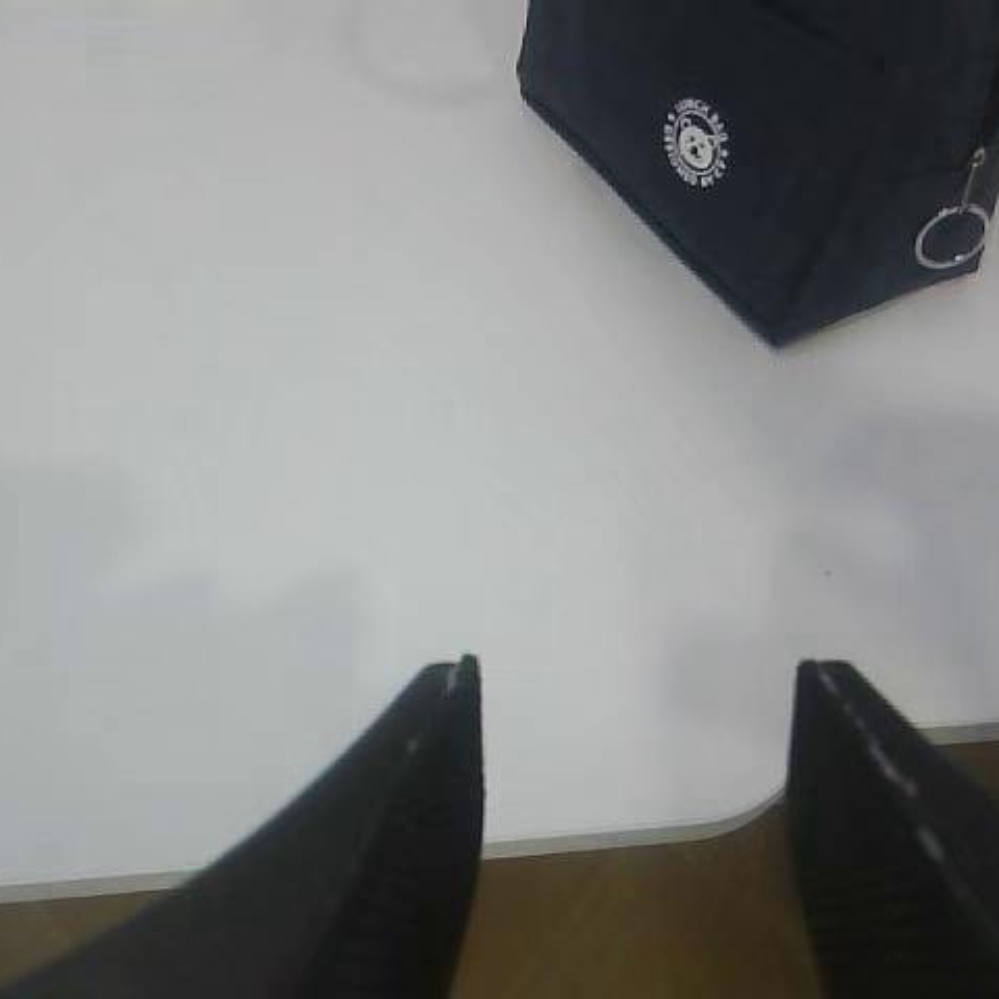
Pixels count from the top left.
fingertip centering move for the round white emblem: 2.5 centimeters to the right / 5.1 centimeters up
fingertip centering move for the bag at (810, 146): 6.3 centimeters to the right / 4.8 centimeters up
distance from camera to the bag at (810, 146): 35.6 centimeters
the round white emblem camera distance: 39.3 centimeters
